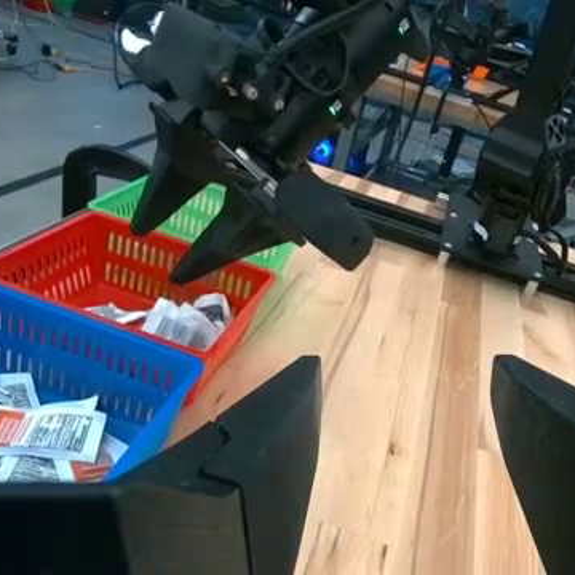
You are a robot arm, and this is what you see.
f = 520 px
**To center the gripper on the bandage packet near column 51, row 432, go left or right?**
left

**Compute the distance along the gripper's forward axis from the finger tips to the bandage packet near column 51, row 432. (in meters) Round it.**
0.13m

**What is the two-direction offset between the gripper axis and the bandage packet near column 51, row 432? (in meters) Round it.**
left: 0.17m, down: 0.10m

